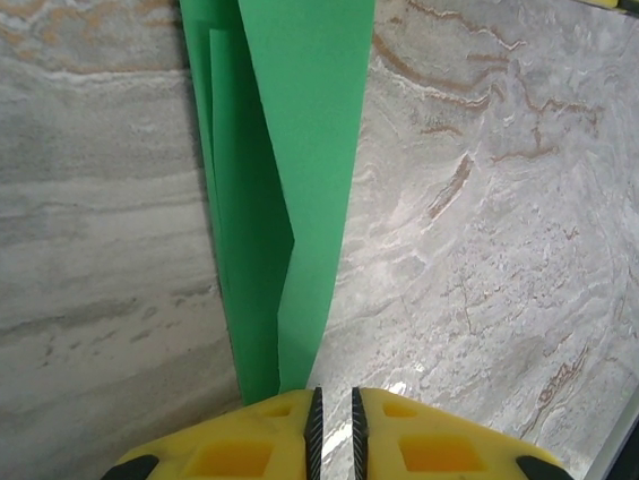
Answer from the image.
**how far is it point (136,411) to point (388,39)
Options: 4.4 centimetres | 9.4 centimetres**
9.4 centimetres

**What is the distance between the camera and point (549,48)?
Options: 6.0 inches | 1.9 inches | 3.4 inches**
6.0 inches

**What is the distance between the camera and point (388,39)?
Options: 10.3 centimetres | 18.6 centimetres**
10.3 centimetres

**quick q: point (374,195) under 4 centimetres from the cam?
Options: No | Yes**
No

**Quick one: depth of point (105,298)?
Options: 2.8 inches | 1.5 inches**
2.8 inches

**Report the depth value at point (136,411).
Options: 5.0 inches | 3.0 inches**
3.0 inches

